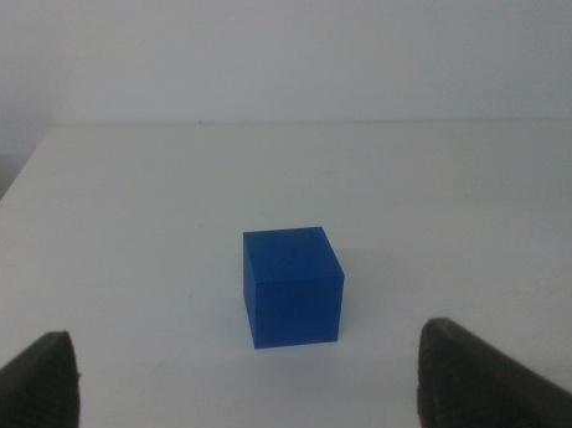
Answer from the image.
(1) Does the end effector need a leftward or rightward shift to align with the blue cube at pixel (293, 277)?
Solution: Right.
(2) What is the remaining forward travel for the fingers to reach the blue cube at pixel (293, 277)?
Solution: Roughly 17.7 cm.
